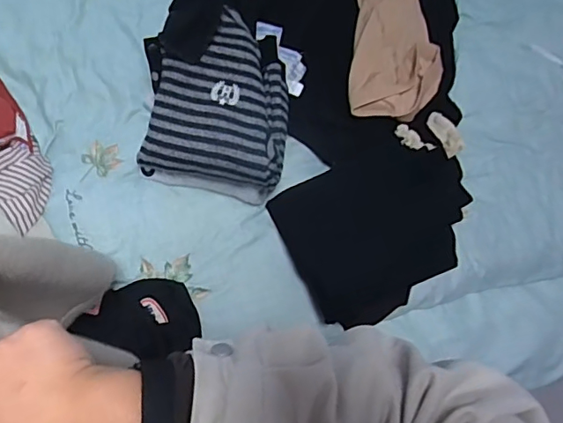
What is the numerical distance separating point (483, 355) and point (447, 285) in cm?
15.3

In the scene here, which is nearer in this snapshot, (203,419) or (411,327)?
(203,419)

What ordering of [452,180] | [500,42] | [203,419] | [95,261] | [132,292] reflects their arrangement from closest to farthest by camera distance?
[203,419]
[95,261]
[132,292]
[452,180]
[500,42]

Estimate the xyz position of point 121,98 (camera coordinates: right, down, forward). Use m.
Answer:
(-0.300, -0.211, 0.903)

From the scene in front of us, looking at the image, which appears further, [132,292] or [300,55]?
[300,55]

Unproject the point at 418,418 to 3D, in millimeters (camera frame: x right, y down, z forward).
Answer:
(74, 113, 295)

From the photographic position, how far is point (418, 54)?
3.153 feet

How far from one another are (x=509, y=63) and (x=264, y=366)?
919mm

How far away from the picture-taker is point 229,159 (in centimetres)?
73.8

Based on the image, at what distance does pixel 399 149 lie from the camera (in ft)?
2.92

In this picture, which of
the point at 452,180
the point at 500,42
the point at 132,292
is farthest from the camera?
the point at 500,42

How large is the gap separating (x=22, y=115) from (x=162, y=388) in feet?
2.50

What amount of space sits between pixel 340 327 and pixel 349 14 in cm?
60.1

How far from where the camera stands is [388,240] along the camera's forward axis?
35.50 inches

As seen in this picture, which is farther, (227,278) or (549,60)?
(549,60)

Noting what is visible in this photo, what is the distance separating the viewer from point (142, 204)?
2.801 feet

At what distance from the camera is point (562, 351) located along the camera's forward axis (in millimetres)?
998

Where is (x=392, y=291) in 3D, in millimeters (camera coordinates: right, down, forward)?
(183, 132, 883)

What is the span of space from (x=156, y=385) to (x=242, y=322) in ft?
1.77

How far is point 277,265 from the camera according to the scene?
2.823 ft

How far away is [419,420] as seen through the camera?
294 millimetres

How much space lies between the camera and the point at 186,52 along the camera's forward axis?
735 millimetres

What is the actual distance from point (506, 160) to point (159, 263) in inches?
26.36
